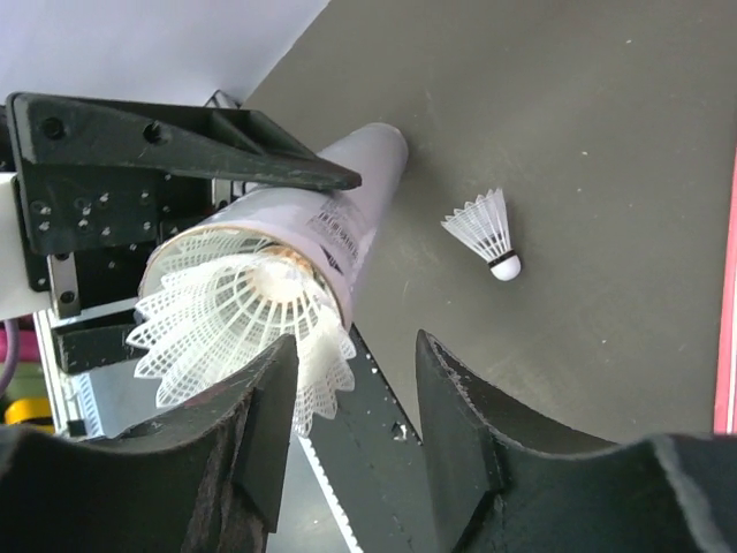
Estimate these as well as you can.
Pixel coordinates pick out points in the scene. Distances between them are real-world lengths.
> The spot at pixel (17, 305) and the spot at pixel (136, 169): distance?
Approx. 76 millimetres.
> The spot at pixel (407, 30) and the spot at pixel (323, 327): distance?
Approx. 496 millimetres.
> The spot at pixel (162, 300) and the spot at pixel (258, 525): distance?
Approx. 84 millimetres.
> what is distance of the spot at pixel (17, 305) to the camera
Approx. 188 millimetres.
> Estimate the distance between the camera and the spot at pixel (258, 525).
Approx. 92 millimetres.
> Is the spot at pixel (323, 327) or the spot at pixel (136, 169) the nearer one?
The spot at pixel (323, 327).
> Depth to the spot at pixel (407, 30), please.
Approx. 528 millimetres.
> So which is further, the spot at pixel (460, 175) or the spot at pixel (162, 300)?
The spot at pixel (460, 175).
